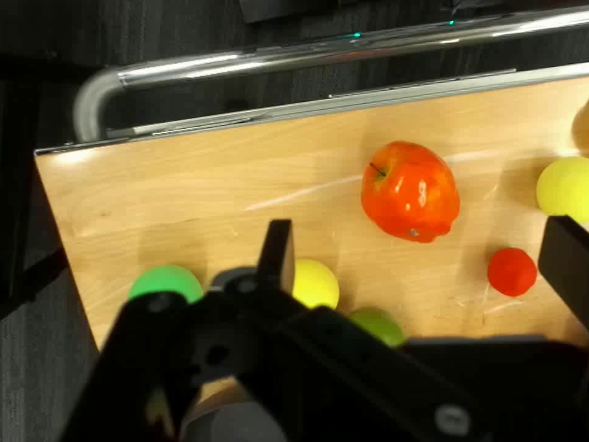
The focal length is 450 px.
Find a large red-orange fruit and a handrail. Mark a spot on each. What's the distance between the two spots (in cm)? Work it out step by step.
Large red-orange fruit: pixel (410, 192), depth ≈ 33.9 cm
Handrail: pixel (351, 49), depth ≈ 40.6 cm
Offset across the image ≈ 14.1 cm
Depth offset = 40.6 - 33.9 = 6.7 cm
Straight-line distance = √(offset across the image² + depth offset²) = √(14.1² + 6.7²) = 15.6 cm
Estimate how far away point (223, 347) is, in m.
0.108
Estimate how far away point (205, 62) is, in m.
0.390
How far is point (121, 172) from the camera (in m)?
0.388
